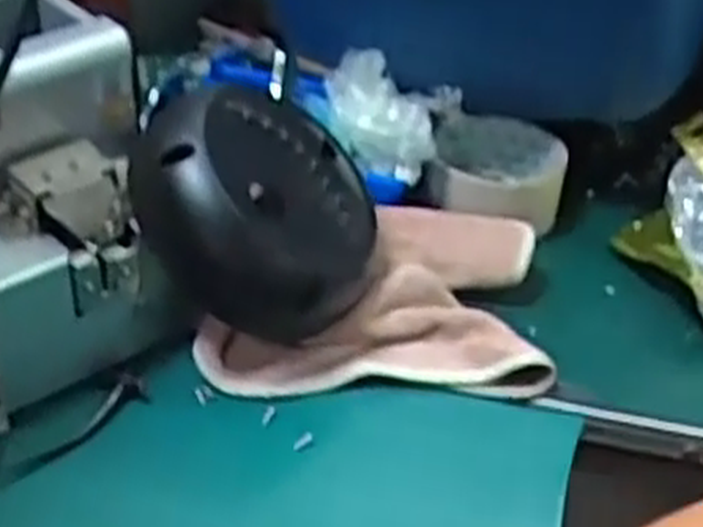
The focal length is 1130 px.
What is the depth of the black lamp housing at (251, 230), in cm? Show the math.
Edge pixels: (251, 89), (251, 334)
Actual span ≈ 12.2 cm
Apparent span = 334 − 89 = 245 px
Depth = focal length × actual span ÷ apparent span = 1130 × 12.2 ÷ 245 = 56.3 cm
